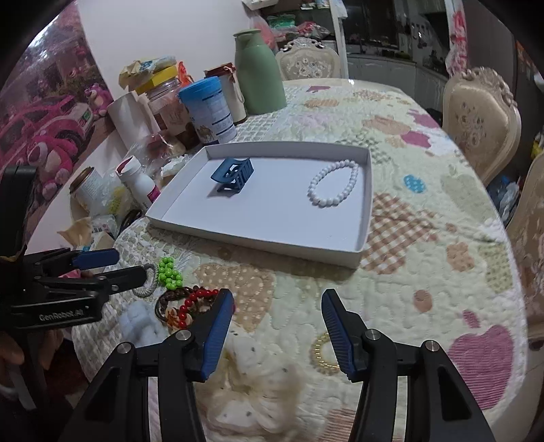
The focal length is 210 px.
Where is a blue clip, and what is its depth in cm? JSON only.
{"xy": [233, 177], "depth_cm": 31.7}
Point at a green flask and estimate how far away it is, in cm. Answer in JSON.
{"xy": [258, 71], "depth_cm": 44.4}
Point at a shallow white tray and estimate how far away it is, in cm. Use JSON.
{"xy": [366, 218], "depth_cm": 23.1}
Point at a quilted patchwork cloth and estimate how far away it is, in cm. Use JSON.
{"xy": [425, 238], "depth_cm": 21.9}
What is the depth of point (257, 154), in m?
0.390
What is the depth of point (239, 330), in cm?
19.3
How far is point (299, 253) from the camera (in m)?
0.229
